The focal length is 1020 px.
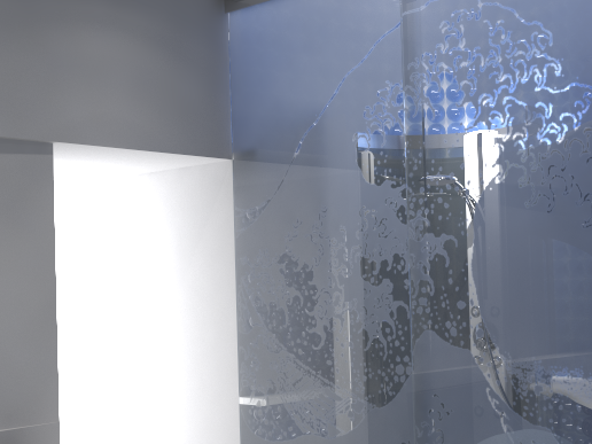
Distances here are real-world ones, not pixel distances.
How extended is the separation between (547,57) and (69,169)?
2.43 m

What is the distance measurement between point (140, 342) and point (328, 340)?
1.32 meters

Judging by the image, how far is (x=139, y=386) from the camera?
5.20 m

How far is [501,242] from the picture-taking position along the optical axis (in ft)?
12.0

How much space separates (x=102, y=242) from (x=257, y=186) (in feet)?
4.06

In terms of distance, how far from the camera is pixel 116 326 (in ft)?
17.5

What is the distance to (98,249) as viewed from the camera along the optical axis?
5470 mm

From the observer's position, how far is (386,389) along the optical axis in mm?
4050

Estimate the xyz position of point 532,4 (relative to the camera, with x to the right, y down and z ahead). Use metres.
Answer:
(0.84, -0.77, 3.61)

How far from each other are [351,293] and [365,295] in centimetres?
8

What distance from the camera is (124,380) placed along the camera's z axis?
528cm

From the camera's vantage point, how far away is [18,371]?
388 cm

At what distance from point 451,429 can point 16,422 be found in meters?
1.65

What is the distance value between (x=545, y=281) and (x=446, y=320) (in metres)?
0.45

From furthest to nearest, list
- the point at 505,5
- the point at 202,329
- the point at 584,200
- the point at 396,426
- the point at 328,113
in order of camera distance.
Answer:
the point at 202,329
the point at 328,113
the point at 396,426
the point at 505,5
the point at 584,200

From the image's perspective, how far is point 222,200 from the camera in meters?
4.79

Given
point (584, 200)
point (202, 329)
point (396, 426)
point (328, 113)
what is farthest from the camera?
point (202, 329)

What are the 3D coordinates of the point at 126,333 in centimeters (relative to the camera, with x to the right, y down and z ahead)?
(-88, 58, 528)

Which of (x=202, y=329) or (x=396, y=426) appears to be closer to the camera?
(x=396, y=426)

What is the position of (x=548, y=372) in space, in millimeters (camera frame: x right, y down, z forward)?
(882, 524, 3517)

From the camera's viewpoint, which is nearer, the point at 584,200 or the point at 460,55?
the point at 584,200

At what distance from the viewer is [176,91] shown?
4515 millimetres

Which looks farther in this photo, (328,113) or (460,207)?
(328,113)
